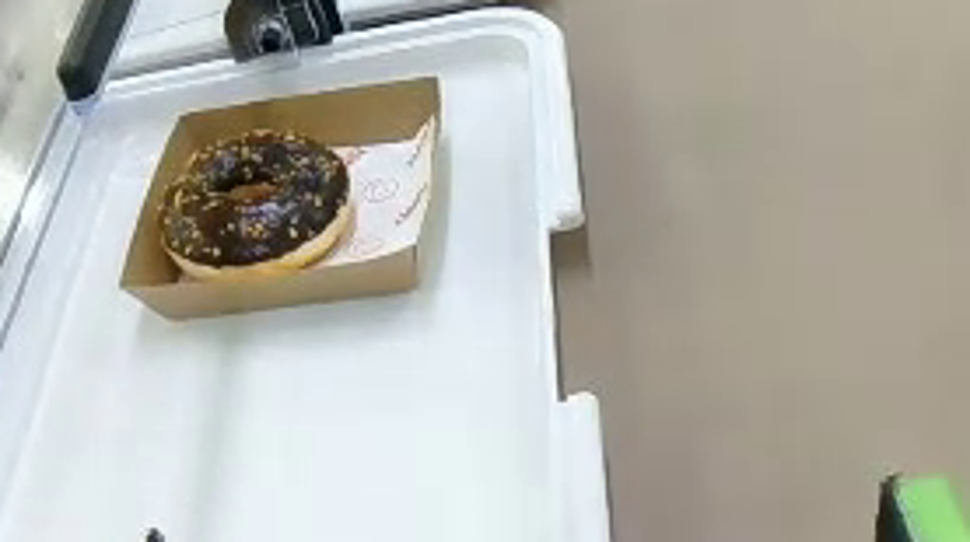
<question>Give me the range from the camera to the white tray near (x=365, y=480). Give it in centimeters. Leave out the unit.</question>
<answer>48.3</answer>
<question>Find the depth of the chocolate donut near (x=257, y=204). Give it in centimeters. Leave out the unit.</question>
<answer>58.8</answer>
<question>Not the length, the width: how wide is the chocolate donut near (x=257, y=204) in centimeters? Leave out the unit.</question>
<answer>9.0</answer>
